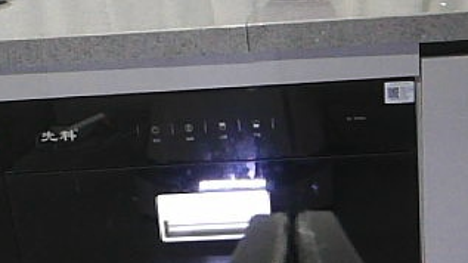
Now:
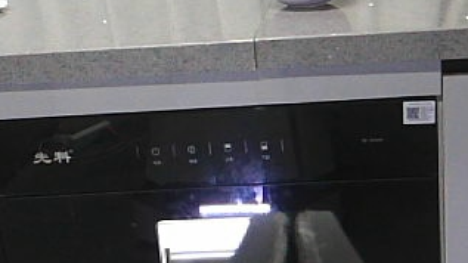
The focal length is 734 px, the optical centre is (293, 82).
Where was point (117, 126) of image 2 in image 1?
[119, 106]
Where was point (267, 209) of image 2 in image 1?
[261, 185]
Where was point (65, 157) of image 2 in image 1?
[70, 135]
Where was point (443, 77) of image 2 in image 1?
[421, 59]
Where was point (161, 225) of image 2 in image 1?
[160, 199]
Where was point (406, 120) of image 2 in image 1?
[387, 99]
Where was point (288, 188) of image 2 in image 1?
[278, 163]
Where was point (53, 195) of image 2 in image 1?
[60, 172]
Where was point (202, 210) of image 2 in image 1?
[199, 185]
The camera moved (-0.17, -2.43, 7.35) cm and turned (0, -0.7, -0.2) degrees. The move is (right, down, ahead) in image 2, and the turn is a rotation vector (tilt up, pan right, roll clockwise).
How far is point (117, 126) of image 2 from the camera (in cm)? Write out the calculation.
Match in image 1: (119, 106)
Lens distortion: small
With the camera's turn undone = (119, 106) rotated by (0, 0.7, 0.2) degrees = (128, 105)
Parallax in y = 105 - 126 = -21 px
Pixels from centre = 105 - 82 = 23 px
Depth = (focal length × move down - pixels from centre × move ahead) / parallax = (734 × (-2.43) - 23 × 7.35) / (-21) = (-1783.62 - 169.05) / (-21) = -1952.67 / (-21) = 93.0 cm
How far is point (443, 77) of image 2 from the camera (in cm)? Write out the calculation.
Match in image 1: (421, 59)
Lens distortion: small
With the camera's turn undone = (421, 59) rotated by (0, 0.7, 0.2) degrees = (430, 59)
Parallax in y = 59 - 77 = -18 px
Pixels from centre = 59 - 82 = -23 px
Depth = (focal length × move down - pixels from centre × move ahead) / parallax = (734 × (-2.43) - (-23) × 7.35) / (-18) = (-1783.62 - (-169.05)) / (-18) = -1614.57 / (-18) = 89.7 cm
